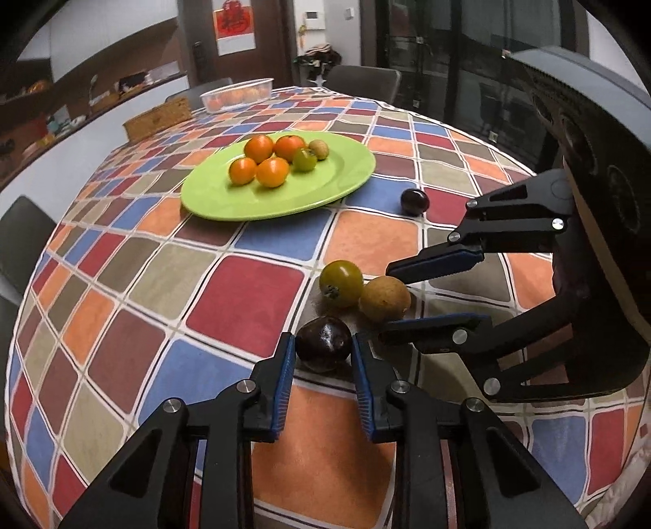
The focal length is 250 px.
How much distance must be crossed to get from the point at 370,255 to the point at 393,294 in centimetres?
5.9

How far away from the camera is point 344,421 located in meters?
0.110

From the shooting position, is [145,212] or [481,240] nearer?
[481,240]

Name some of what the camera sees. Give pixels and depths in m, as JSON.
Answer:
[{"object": "wicker box", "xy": [158, 120], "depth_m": 0.602}, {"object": "green plate", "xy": [349, 171], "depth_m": 0.244}, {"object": "dark purple fruit", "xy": [323, 344], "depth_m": 0.112}, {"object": "green tomato", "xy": [340, 282], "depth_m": 0.138}, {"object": "white basket", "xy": [236, 94], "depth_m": 0.599}]

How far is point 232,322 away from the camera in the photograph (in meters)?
0.151

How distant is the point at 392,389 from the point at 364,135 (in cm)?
39.4

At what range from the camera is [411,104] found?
55.49 inches

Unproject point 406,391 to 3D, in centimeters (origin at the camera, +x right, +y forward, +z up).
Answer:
(2.8, 7.4, -3.8)

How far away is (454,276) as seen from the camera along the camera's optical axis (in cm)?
16.6

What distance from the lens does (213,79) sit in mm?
1533

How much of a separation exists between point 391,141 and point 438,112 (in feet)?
4.601

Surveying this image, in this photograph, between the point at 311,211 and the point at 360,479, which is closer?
the point at 360,479

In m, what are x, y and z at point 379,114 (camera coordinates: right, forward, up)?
(0.127, 0.469, 0.365)

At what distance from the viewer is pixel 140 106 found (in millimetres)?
1092

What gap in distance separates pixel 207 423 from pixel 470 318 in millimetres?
112

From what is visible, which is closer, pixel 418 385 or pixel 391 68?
pixel 418 385

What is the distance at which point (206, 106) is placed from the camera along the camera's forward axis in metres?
0.631

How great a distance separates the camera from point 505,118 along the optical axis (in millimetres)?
835
